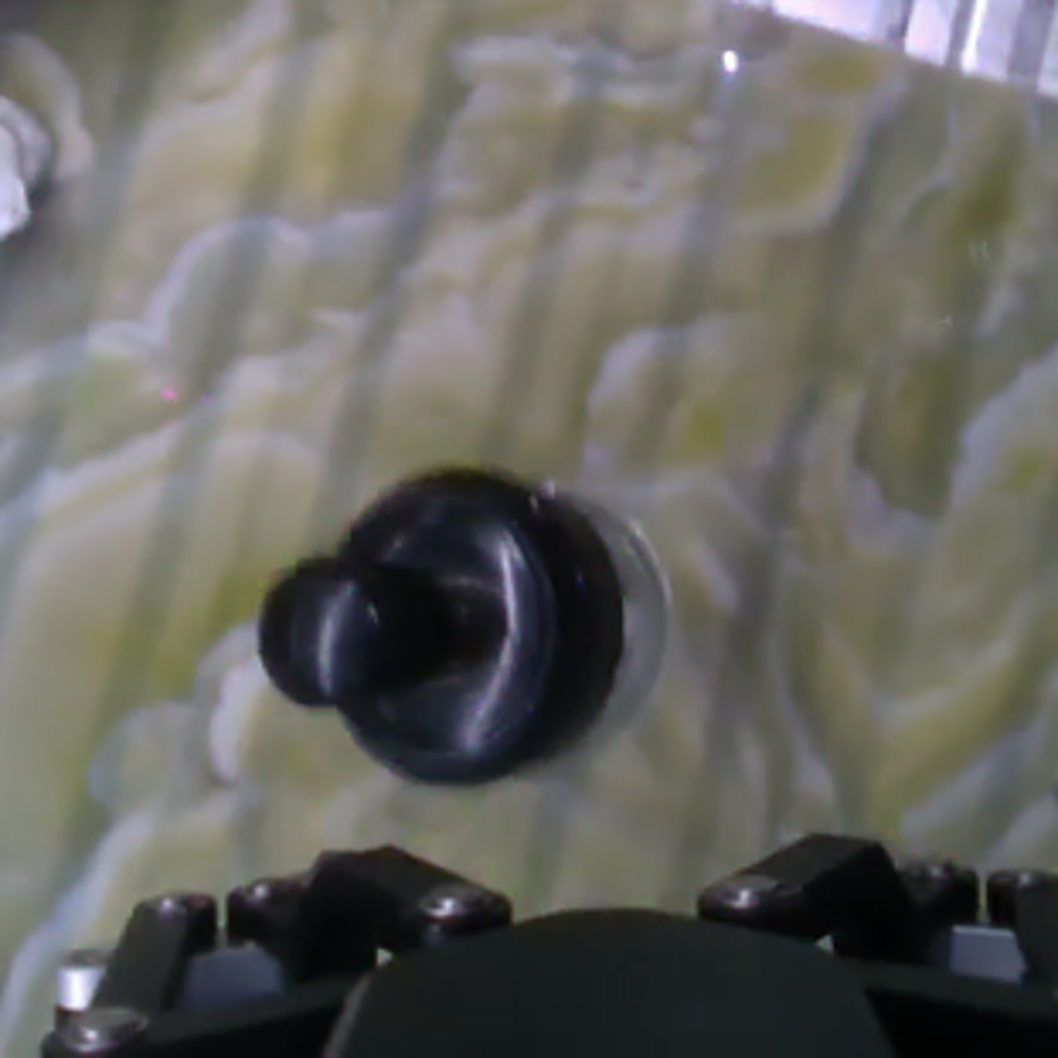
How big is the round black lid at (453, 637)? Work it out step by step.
Physical size ≈ 6.2 cm
Endpoints: (348, 721), (593, 526)
Apparent size = √((593 - 348)² + (721 - 526)²) = 313 px
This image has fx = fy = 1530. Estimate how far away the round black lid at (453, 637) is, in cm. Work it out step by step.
Distance from the camera = focal length × physical size / apparent size = 1530 × 6.2 / 313 = 30.3 cm
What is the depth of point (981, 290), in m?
0.438
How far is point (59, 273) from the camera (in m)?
0.418
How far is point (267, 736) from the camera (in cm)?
41.7
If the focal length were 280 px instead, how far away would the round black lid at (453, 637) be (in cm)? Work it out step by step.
Distance from the camera = focal length × physical size / apparent size = 280 × 6.2 / 313 = 5.5 cm
